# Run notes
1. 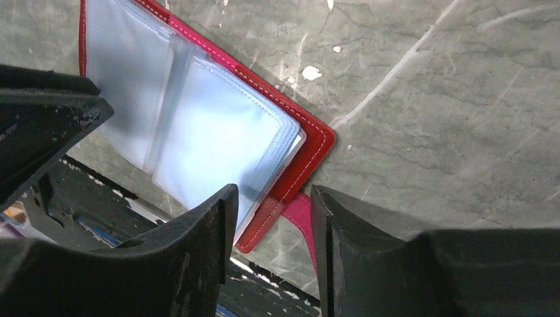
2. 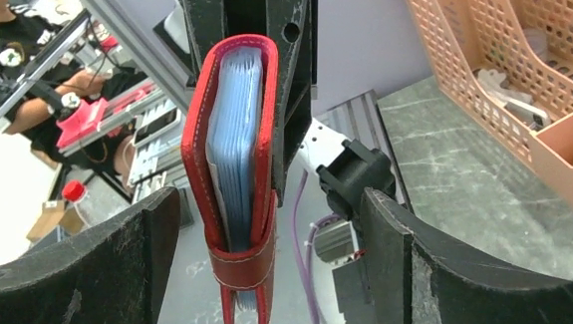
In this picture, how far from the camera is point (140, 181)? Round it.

1.05m

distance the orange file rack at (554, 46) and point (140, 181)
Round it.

0.89m

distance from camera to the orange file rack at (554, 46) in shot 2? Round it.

0.64m

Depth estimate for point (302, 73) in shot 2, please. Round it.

0.23m

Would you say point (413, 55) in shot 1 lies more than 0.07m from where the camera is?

yes

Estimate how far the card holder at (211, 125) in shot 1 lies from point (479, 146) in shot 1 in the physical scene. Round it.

0.12m

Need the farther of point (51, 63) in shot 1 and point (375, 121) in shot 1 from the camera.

point (51, 63) in shot 1

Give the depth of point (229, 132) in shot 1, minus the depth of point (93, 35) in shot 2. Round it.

-0.77m

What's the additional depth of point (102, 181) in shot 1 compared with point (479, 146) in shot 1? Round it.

0.12m

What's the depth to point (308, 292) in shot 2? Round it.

0.60m

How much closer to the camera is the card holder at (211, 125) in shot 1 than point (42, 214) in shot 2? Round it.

2.63m

